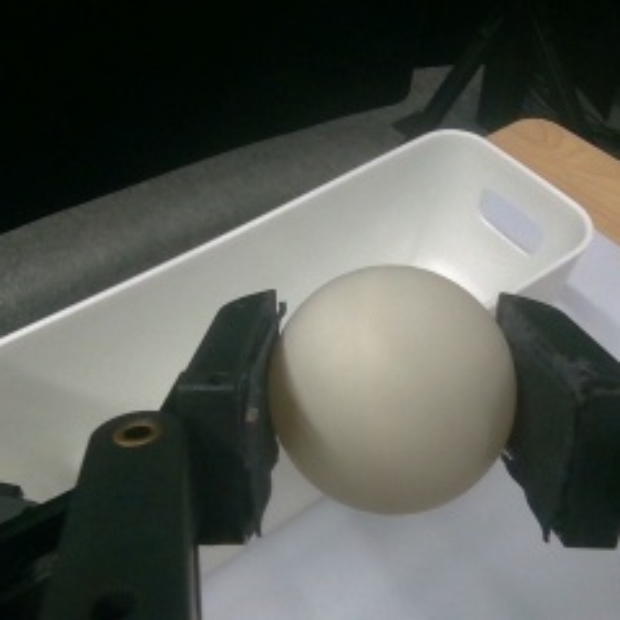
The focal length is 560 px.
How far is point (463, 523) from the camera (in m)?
0.255
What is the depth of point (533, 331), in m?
0.087
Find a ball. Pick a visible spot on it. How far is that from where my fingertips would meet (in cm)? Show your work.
Where the fingertips would meet: pixel (374, 342), depth ≈ 11.2 cm
Ball: pixel (393, 381), depth ≈ 8.0 cm
Ahead = object depth − fingertip depth = 8.0 − 11.2 = -3.2 cm
Right of the fingertips ≈ 0.0 cm
Down from the fingertips ≈ 0.4 cm
Straight-line distance = √(ahead² + right² + down²) = √((-3.2)² + 0.0² + 0.4²) = 3.2 cm
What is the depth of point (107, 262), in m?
1.293
